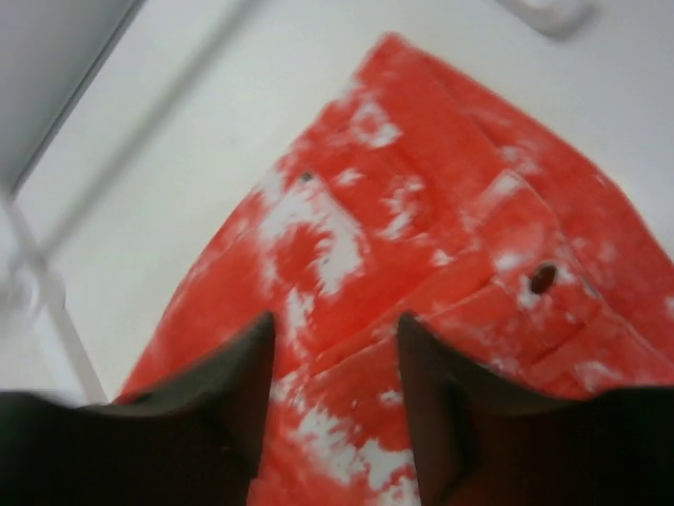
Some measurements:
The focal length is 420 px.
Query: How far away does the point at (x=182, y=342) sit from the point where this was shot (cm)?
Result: roughly 34.8 centimeters
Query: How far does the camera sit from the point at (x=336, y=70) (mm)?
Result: roughly 322 millimeters
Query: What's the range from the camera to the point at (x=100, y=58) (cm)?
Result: roughly 47.9 centimeters
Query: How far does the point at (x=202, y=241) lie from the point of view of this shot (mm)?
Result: roughly 370 millimeters
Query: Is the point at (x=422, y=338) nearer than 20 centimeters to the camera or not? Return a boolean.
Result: true
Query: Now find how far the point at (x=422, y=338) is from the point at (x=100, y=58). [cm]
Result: roughly 53.9 centimeters
